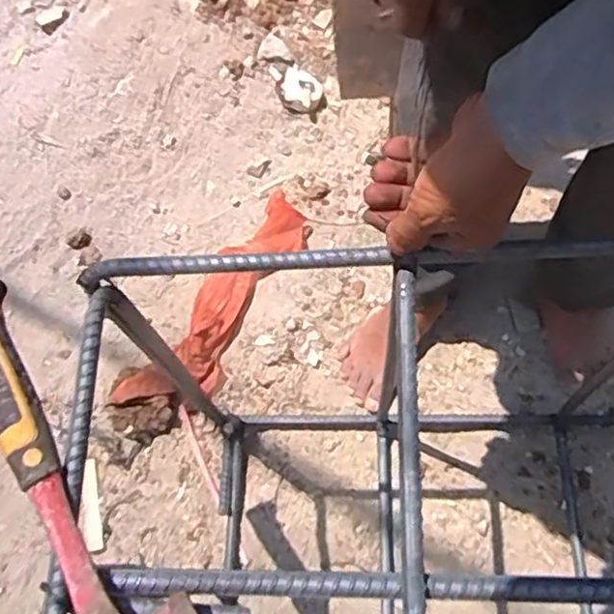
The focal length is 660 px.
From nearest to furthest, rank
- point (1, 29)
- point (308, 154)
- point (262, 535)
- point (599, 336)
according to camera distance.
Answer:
point (262, 535), point (599, 336), point (308, 154), point (1, 29)

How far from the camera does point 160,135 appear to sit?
1092 mm

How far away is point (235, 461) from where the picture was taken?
86.5 cm

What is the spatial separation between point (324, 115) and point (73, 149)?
1.413ft

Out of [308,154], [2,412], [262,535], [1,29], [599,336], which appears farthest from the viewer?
[1,29]

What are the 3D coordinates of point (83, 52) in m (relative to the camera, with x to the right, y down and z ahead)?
(-0.410, -0.466, 1.169)

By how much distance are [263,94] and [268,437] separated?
0.59 metres

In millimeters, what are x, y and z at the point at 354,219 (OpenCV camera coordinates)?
(73, -136, 1020)

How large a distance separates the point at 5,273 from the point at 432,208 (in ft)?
2.64

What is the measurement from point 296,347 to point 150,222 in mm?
314

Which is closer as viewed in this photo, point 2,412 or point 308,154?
point 2,412

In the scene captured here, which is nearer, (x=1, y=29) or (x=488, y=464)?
(x=488, y=464)

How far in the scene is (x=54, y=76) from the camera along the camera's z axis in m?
1.15

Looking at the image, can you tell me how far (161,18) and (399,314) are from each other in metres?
0.98

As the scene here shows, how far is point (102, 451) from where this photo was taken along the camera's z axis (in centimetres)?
87.5

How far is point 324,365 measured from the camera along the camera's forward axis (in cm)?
92.3

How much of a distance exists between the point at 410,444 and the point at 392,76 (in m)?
0.65

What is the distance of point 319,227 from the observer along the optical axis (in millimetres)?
1019

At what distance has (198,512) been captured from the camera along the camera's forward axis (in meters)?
0.85

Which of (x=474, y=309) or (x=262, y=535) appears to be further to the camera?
(x=474, y=309)

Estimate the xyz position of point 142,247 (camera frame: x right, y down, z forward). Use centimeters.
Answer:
(-25.7, -9.4, 101.4)

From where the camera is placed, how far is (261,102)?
1.12 meters

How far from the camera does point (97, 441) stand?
2.869ft
